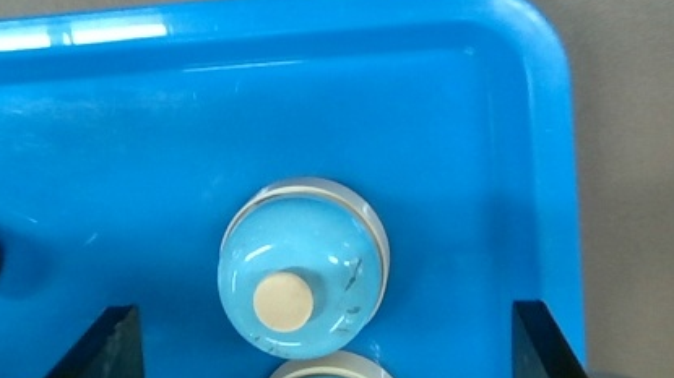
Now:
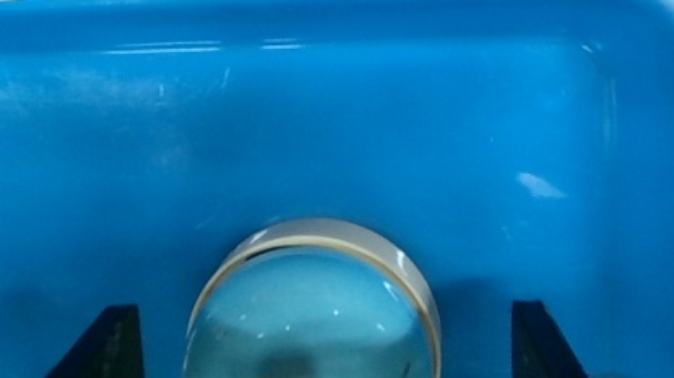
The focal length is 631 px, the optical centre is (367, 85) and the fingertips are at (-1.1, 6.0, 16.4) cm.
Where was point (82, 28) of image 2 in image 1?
[139, 58]
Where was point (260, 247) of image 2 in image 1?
[265, 195]
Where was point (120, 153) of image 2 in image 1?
[170, 140]
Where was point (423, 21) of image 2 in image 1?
[365, 43]
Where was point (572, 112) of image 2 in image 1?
[463, 97]
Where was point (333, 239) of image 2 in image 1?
[312, 188]
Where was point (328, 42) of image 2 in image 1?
[306, 59]
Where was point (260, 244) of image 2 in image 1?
[266, 193]
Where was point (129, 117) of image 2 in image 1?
[174, 115]
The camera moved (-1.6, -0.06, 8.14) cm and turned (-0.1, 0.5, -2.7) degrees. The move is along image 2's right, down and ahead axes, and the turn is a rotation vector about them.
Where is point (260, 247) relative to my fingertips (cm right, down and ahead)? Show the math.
Match in image 1: (265, 195)
Lens distortion: small
With the camera's turn undone = (265, 195) rotated by (0.1, -0.5, 2.7) degrees = (254, 189)
Shift in y = 189 - 247 = -58 px
Pixels from centre = 189 - 85 = 104 px
Depth = (focal length · move down - pixels from centre · move ahead) / shift = (631 · (-0.06) - 104 · 8.14) / (-58) = (-37.86 - 846.56) / (-58) = -884.42 / (-58) = 15.2 cm
Right of the camera = (x - centre x) · depth / focal length = (260 - 367) · 15.2 / 631 = -2.6 cm
Down from the camera = (y - centre y) · depth / focal length = (247 - 85) · 15.2 / 631 = 3.9 cm
From the fingertips = (right, down, depth) - fingertips = (-2.6, 3.9, 15.2) - (-1.1, 6.0, 16.4) = (-1.5, -2.1, -1.2) cm
Would closing now pinch that exact spot? no
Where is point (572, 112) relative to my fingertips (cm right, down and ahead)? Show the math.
Match in image 1: (463, 97)
Lens distortion: small
With the camera's turn undone = (463, 97) rotated by (0.1, -0.5, 2.7) degrees = (457, 100)
Shift in x = 457 - 572 = -115 px
Pixels from centre = 457 - 367 = 90 px
Depth = (focal length · move right - pixels from centre · move ahead) / shift = (631 · (-1.6) - 90 · 8.14) / (-115) = (-1009.6 - 732.6) / (-115) = -1742.2 / (-115) = 15.1 cm
Right of the camera = (x - centre x) · depth / focal length = (572 - 367) · 15.1 / 631 = 4.9 cm
Down from the camera = (y - centre y) · depth / focal length = (112 - 85) · 15.1 / 631 = 0.6 cm
From the fingertips = (right, down, depth) - fingertips = (4.9, 0.6, 15.1) - (-1.1, 6.0, 16.4) = (6.0, -5.4, -1.3) cm
Would closing now pinch that exact spot? no
